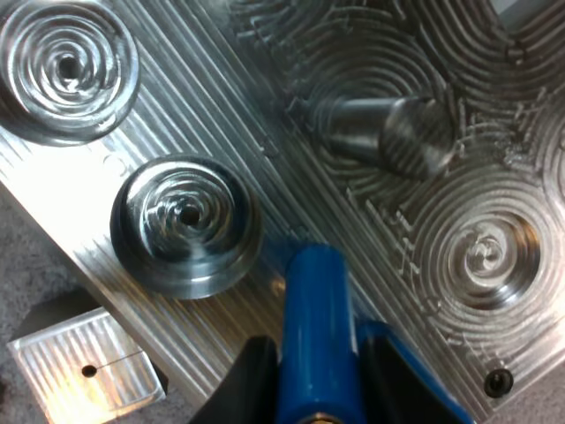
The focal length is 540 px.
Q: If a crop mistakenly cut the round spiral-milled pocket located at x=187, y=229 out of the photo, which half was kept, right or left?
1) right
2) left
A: 1) right
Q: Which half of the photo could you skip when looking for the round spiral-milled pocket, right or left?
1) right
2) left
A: 1) right
